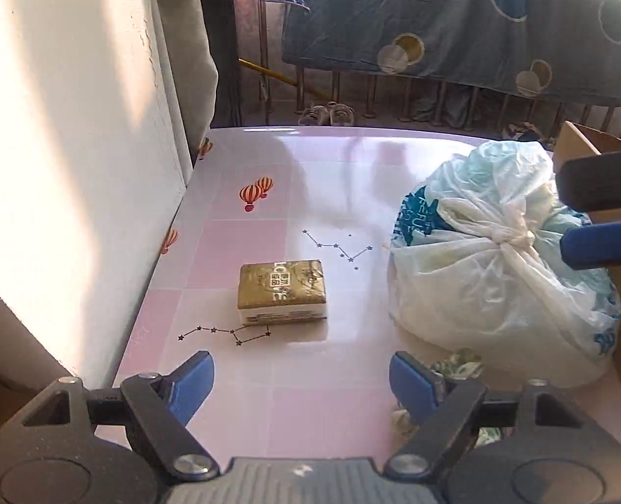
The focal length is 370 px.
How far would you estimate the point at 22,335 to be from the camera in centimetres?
18.7

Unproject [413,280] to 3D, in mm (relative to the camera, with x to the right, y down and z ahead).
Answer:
(82, 22, 283)

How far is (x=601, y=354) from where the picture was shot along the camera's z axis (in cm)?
21.9

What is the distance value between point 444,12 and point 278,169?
3.719 feet

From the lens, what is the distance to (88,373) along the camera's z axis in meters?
0.247

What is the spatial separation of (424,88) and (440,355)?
140.4 centimetres

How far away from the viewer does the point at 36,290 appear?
190 mm

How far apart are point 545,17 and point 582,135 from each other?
1.162m

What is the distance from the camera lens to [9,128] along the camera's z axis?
15.2cm

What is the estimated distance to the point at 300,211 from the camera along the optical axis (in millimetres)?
412

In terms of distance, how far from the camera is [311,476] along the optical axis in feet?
0.181

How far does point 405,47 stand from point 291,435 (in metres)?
1.392

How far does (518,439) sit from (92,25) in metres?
0.343

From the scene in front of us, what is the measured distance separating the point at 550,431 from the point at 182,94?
495 mm

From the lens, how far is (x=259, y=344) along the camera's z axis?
0.943 feet

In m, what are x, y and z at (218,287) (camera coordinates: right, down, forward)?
(-0.086, 0.033, 0.334)

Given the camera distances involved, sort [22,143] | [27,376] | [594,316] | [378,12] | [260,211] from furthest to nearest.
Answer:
[378,12] > [260,211] > [27,376] > [594,316] > [22,143]

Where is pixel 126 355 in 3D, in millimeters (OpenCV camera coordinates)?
(-159, 88, 278)

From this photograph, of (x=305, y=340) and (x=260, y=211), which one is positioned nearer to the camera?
(x=305, y=340)

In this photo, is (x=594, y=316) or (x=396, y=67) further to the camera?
(x=396, y=67)

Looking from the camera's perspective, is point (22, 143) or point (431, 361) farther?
point (431, 361)

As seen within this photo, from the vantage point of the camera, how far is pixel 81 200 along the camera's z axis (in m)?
0.238

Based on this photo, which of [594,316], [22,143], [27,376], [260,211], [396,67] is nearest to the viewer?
[22,143]
